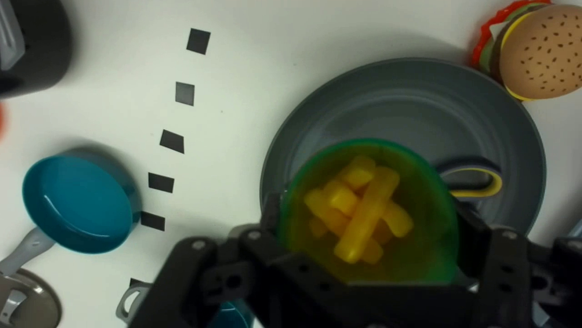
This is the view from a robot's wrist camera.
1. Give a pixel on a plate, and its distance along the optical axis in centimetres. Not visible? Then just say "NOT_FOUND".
column 400, row 86, 28.5 cm
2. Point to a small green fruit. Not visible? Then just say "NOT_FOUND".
NOT_FOUND
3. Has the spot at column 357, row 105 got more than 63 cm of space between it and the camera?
No.
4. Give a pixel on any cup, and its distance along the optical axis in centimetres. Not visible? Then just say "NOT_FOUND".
column 422, row 253, 15.4 cm
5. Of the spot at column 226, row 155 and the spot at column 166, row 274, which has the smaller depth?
The spot at column 166, row 274 is closer.
